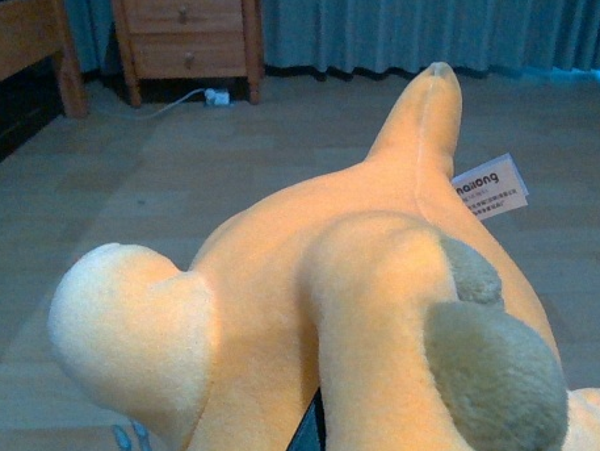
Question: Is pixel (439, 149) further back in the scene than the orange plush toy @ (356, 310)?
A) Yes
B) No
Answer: A)

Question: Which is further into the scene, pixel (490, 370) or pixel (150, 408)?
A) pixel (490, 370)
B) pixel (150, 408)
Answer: B)

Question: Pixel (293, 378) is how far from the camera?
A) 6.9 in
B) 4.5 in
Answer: B)

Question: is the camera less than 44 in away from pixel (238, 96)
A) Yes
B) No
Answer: B)

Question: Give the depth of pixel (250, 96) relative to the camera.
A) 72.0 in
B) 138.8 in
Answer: A)

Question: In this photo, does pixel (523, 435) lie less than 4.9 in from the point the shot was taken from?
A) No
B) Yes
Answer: B)

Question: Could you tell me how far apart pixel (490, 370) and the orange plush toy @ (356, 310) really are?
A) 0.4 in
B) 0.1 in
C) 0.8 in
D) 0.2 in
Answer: C)

